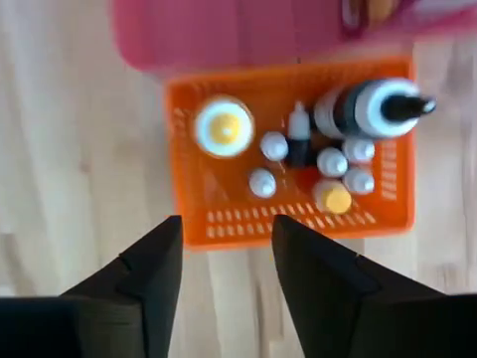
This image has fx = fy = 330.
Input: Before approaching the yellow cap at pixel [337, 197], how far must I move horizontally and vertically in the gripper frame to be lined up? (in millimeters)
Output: right: 75, down: 29
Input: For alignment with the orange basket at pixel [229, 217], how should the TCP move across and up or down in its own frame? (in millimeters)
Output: right: 8, down: 62
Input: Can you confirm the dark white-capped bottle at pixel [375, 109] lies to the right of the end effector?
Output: yes
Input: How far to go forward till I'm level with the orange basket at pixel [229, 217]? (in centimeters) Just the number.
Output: 12.9
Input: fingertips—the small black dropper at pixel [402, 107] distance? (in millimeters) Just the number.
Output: 108
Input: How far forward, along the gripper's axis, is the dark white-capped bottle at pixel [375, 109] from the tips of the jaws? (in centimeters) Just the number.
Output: 6.8
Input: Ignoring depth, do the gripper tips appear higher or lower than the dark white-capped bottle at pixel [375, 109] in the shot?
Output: lower
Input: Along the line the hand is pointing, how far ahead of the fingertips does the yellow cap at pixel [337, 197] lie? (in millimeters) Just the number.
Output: 94
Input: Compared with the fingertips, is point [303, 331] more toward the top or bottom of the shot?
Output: bottom
